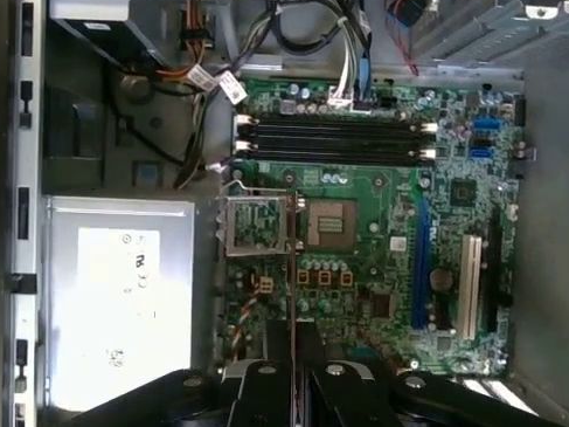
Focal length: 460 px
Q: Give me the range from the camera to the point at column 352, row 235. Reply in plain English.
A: The point at column 352, row 235 sits about 0.39 m away.
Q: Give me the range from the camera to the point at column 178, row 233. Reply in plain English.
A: The point at column 178, row 233 sits about 0.24 m away.
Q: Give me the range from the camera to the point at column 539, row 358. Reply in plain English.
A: The point at column 539, row 358 sits about 0.37 m away.
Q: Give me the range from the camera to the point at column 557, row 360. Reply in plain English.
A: The point at column 557, row 360 sits about 0.35 m away.
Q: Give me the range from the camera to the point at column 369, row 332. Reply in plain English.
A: The point at column 369, row 332 sits about 0.40 m away.
